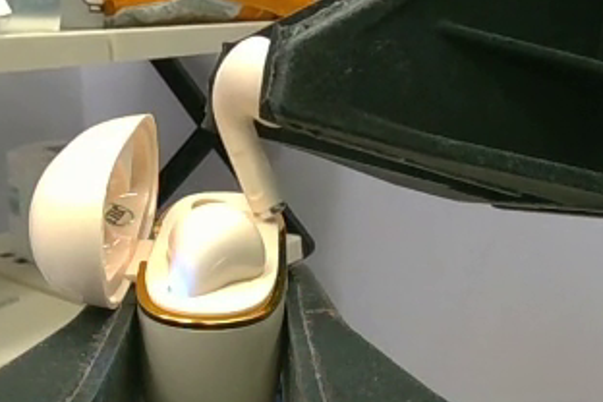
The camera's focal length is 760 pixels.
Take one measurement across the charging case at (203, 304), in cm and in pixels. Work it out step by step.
Actual size ≈ 5.1 cm
Opposite edges: (80, 135), (273, 400)
Size in pixels = sqrt((273 - 80)^2 + (400 - 135)^2) = 328 px
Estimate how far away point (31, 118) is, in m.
0.872
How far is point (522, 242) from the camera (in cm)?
69.9
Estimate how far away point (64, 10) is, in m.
0.593
